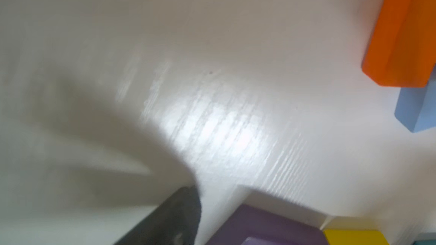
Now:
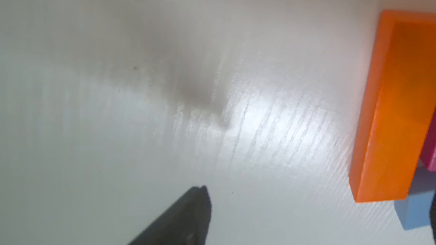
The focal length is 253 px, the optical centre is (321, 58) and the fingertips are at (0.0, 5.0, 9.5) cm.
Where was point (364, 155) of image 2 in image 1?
[396, 25]
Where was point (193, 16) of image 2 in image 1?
out of view
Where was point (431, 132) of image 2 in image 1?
out of view
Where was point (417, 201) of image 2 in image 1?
[435, 89]
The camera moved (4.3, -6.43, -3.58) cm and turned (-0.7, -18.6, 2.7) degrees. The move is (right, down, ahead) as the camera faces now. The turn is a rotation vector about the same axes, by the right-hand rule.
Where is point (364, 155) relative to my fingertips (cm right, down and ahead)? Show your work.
Match in image 1: (396, 25)
Lens distortion: small
With the camera's turn undone = (396, 25) rotated by (0.7, 18.6, -2.7) degrees = (497, 10)
Disparity in y = 10 - 155 = -145 px
Pixels from centre = 10 - 58 = -48 px
Depth = (focal length * move down - pixels from centre * move ahead) / disparity = (253 * (-6.43) - (-48) * (-3.58)) / (-145) = (-1626.79 - 171.84) / (-145) = -1798.63 / (-145) = 12.4 cm
Right of the camera: about 2.1 cm
Down from the camera: about 4.5 cm
Offset = (right, down, depth) - fingertips = (2.1, 4.5, 12.4) - (0.0, 5.0, 9.5) = (2.1, -0.5, 2.9) cm
Between the fingers? no
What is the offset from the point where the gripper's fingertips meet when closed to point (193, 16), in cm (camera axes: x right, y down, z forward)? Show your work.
Match in image 1: out of view, so can't triangulate
Depth by eye: about 9.4 cm
Right of the camera = (x - centre x) * depth / focal length = (193 - 321) * 9.4 / 253 = -4.8 cm
Down from the camera = (y - centre y) * depth / focal length = (16 - 58) * 9.4 / 253 = -1.6 cm
Offset = (right, down, depth) - fingertips = (-4.8, -1.6, 9.4) - (0.0, 5.0, 9.5) = (-4.8, -6.6, -0.1) cm
Between the fingers? no
